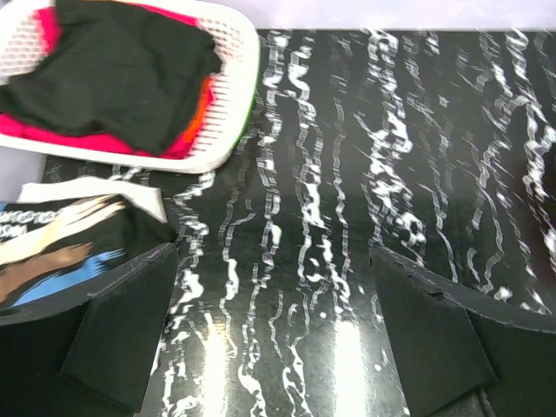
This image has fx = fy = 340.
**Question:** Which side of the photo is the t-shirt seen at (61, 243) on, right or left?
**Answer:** left

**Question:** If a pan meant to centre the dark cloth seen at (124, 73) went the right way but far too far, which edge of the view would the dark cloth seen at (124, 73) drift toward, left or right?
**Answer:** right

